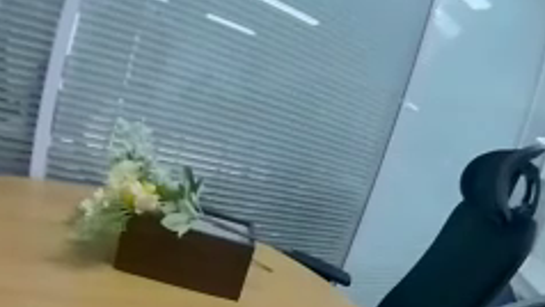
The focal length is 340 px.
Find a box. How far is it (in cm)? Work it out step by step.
Position in the image: (207, 257)
Opposite edges: (123, 233), (247, 264)
Span in pixels = sqrt((247 - 123)**2 + (264 - 233)**2) = 128 px
Real span ~ 18.9 cm
Distance from the camera = focal length * real span / span in pixels = 340 * 18.9 / 128 = 50.2 cm
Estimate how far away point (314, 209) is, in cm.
118.9
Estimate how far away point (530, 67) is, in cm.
158.6
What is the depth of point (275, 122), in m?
1.01
